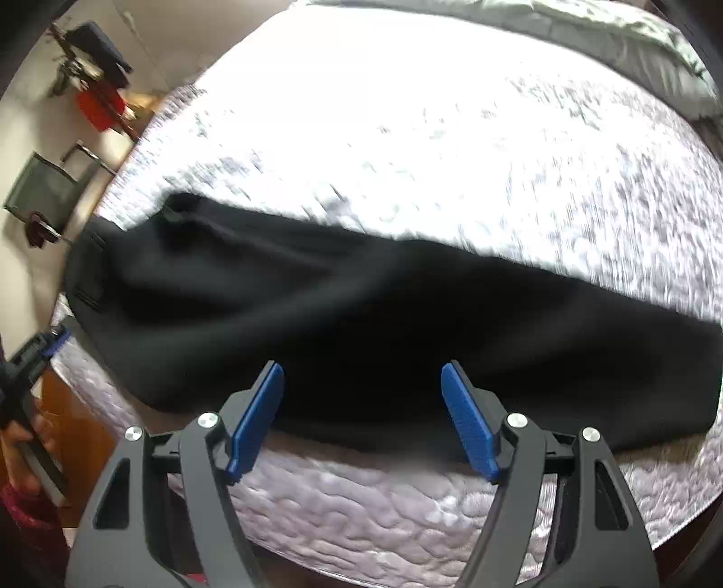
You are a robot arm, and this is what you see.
Input: is the grey-white quilted mattress at (407, 511) behind point (243, 329) depth-wise
Return JSON.
Output: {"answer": false}
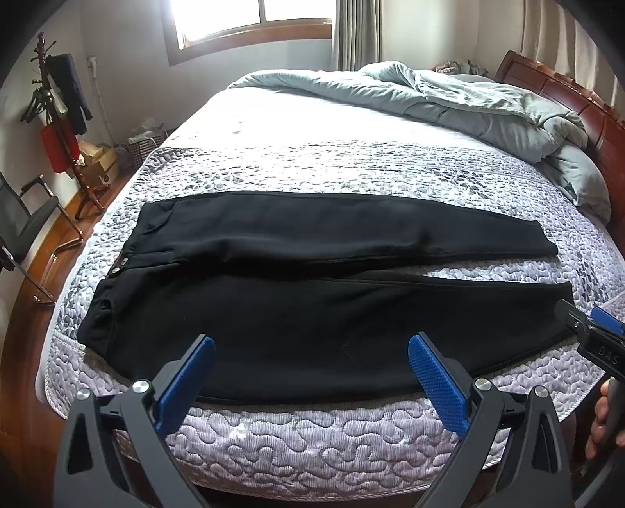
Input: is the quilted grey bedspread at (313, 442) behind point (299, 60) depth-wise
Return JSON.
Output: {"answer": false}
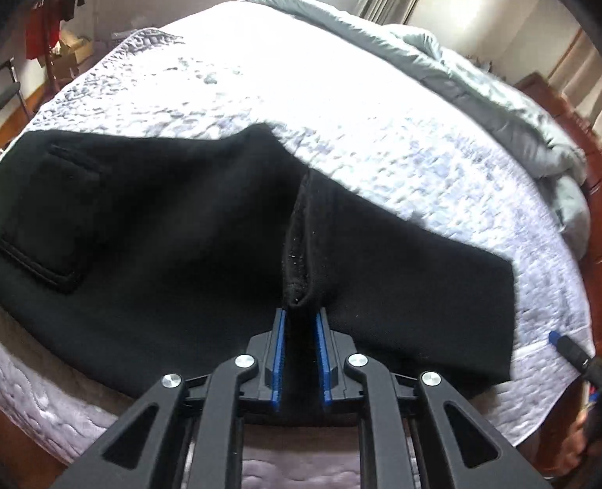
Input: is point (326, 377) behind the black pants at (163, 222) depth-wise
Return JSON.
Output: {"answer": false}
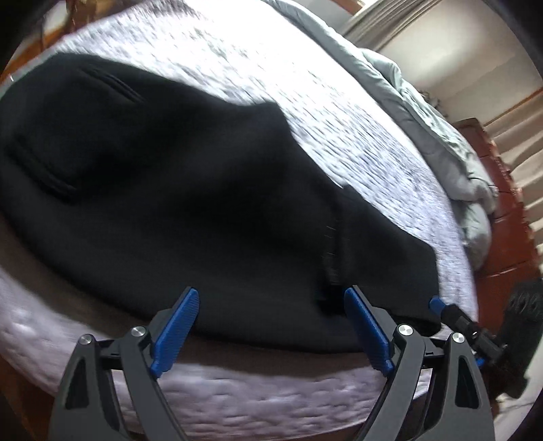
Input: is the white quilted bed at (305, 101) behind point (309, 271) depth-wise
Return JSON.
Output: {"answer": true}
